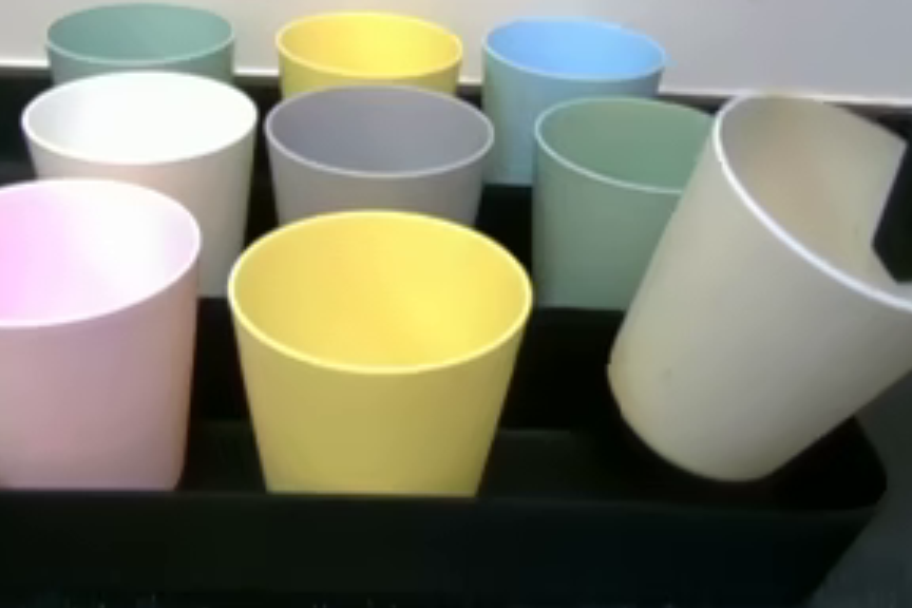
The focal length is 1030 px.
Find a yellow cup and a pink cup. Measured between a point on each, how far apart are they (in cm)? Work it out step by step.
Yellow cup: at (378, 296), depth: about 29.1 cm
Pink cup: at (42, 267), depth: about 28.1 cm
Offset across the image: about 9.2 cm
Depth offset = 29.1 - 28.1 = 1.0 cm
Total distance = sqrt(offset across the image^2 + depth offset^2) = sqrt(9.2^2 + 1.0^2) = 9.3 cm
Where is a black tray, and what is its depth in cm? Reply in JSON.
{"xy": [590, 527], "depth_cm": 26.0}
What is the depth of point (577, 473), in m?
0.328
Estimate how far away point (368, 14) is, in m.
0.426
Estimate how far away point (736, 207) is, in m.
0.228
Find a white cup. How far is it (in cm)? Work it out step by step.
Location: (774, 327)
Edges: (685, 198), (869, 398)
Size in the image = sqrt((869 - 685)^2 + (398 - 198)^2) = 272 px
Physical size: about 6.6 cm
Distance from the camera = focal length * physical size / size in the image = 1030 * 6.6 / 272 = 25.0 cm
